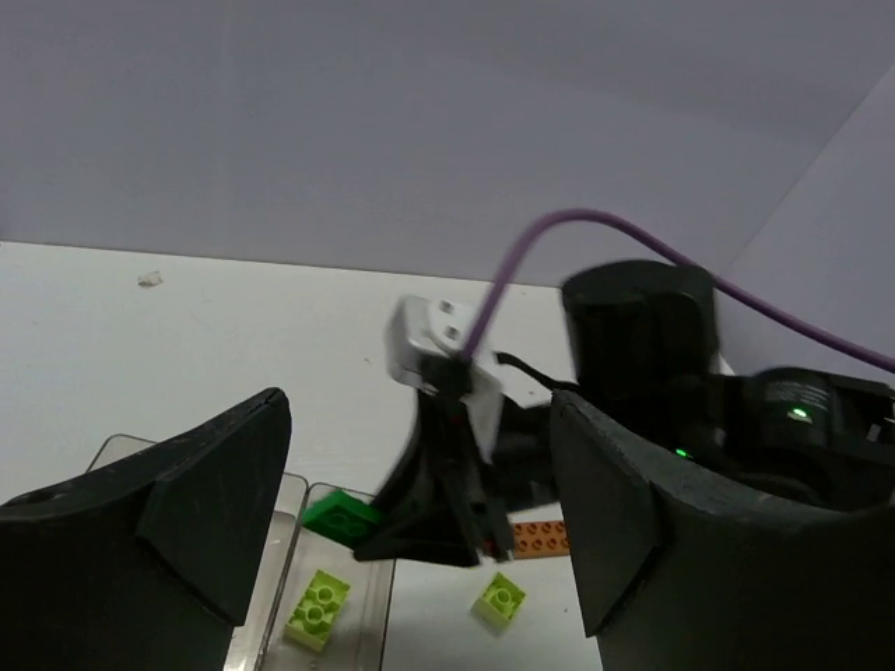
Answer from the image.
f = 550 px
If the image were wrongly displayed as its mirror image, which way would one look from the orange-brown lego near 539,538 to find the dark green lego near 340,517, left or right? right
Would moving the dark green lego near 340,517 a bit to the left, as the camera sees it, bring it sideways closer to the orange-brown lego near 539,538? no
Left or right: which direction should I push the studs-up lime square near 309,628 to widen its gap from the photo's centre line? left
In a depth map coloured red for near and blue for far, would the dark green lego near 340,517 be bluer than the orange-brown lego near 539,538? no
